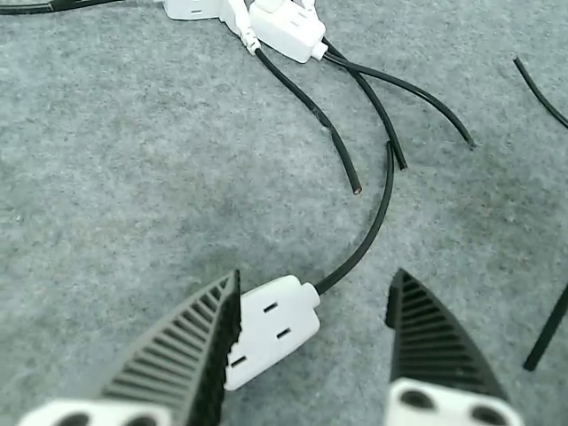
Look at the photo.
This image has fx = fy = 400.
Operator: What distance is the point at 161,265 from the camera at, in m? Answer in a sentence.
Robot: In camera coordinates, the point at 161,265 has a depth of 0.189 meters.
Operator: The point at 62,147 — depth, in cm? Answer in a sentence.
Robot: From where the picture was taken, the point at 62,147 is about 19.1 centimeters away.
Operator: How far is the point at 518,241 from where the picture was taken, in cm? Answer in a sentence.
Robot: Seen from the camera, the point at 518,241 lies at a depth of 24.5 centimeters.
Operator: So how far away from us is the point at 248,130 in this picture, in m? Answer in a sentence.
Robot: From the lens, the point at 248,130 is about 0.222 meters away.
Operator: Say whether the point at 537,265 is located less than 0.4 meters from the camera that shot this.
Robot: Yes.
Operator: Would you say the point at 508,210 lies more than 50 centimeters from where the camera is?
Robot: No.
